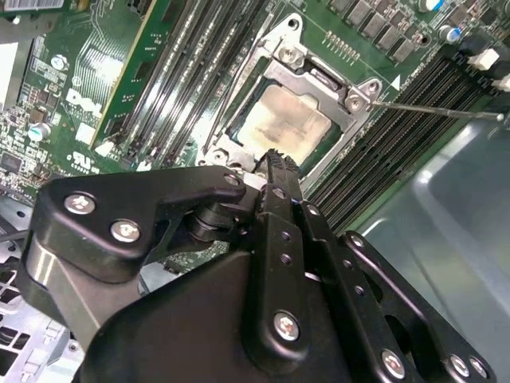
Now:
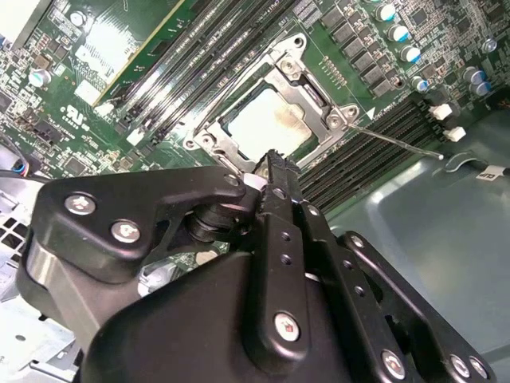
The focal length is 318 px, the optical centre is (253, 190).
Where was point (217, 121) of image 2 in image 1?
[224, 133]
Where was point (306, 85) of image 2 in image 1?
[313, 70]
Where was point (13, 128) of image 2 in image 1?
[29, 186]
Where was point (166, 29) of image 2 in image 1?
[143, 49]
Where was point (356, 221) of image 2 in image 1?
[405, 208]
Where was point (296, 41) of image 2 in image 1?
[291, 24]
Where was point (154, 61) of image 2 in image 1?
[142, 86]
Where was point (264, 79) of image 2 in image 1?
[263, 75]
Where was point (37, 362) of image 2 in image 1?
out of view
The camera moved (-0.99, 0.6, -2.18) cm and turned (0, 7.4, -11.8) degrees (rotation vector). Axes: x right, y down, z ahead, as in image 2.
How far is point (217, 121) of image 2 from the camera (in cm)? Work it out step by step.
Match in image 1: (224, 133)
Lens distortion: small
With the camera's turn undone = (224, 133) rotated by (0, -7.4, 11.8) degrees = (195, 123)
Parallax in x = 195 − 217 = -22 px
Pixels from centre = 195 − 253 = -58 px
Depth = (focal length × move right − pixels from centre × move ahead) / parallax = (318 × (-0.99) − (-58) × (-2.18)) / (-22) = (-314.82 − 126.44) / (-22) = -441.26 / (-22) = 20.1 cm
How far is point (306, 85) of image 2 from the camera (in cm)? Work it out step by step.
Match in image 1: (313, 70)
Lens distortion: small
With the camera's turn undone = (313, 70) rotated by (0, -7.4, 11.8) degrees = (294, 83)
Parallax in x = 294 − 306 = -12 px
Pixels from centre = 294 − 253 = 41 px
Depth = (focal length × move right − pixels from centre × move ahead) / parallax = (318 × (-0.99) − 41 × (-2.18)) / (-12) = (-314.82 − (-89.38)) / (-12) = -225.44 / (-12) = 18.8 cm
